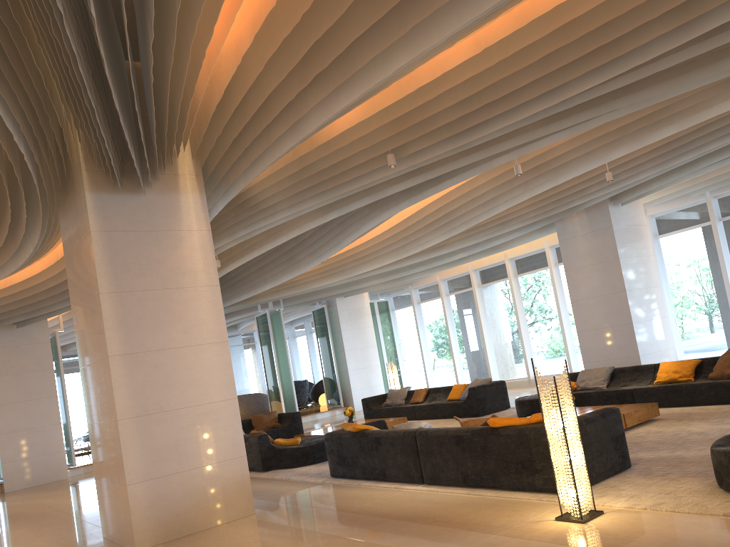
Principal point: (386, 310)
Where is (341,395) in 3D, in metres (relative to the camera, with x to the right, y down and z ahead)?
(-1.40, 2.62, 19.32)

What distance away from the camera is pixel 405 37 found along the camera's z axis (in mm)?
4643

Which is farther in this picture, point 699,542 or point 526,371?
point 526,371

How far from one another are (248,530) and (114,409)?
5.72 feet

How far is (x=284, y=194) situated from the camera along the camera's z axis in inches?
323

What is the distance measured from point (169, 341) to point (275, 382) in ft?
39.5

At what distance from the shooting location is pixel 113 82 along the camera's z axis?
15.0 feet

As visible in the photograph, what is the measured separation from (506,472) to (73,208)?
5.15m

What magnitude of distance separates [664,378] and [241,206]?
6.57 meters

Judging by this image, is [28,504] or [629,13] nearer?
[629,13]

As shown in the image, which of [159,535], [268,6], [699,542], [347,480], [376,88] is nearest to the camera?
[699,542]

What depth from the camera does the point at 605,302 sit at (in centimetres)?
1220

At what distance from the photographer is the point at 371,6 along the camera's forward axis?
4.35 m

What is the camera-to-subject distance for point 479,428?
5.98 m

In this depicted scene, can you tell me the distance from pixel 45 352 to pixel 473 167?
36.9ft

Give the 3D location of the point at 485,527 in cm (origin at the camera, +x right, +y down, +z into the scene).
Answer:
(75, 164, 477)

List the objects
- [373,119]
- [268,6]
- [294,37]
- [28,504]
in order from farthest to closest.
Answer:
[28,504] > [373,119] > [294,37] > [268,6]

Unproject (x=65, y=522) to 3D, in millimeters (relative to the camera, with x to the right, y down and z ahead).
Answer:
(-4266, 2820, 8384)

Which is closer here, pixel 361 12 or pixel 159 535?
pixel 361 12

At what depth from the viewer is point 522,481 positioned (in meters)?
5.56

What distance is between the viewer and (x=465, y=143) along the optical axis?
6755mm

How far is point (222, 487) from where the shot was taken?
6593mm

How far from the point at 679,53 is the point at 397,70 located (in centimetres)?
259
